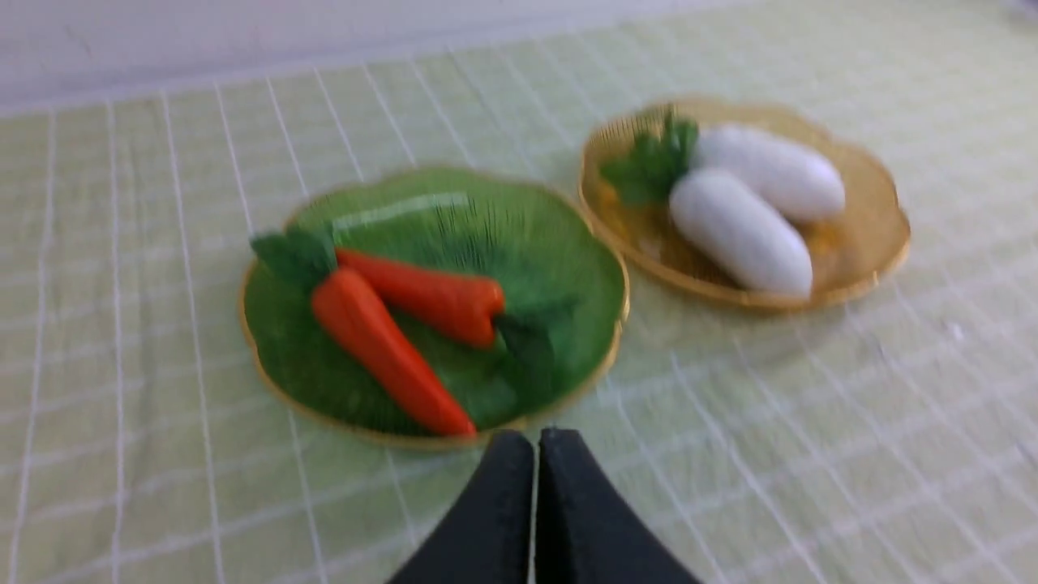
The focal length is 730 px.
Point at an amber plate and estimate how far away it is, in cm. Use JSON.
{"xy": [859, 242], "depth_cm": 56.7}
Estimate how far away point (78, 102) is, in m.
0.684
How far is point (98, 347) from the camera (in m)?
0.480
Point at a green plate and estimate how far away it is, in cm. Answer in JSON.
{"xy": [456, 220], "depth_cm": 56.0}
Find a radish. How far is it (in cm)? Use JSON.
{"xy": [783, 169], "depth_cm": 57.0}
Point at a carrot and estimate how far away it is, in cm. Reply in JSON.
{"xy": [297, 254], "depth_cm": 49.0}
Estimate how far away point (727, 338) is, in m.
0.505
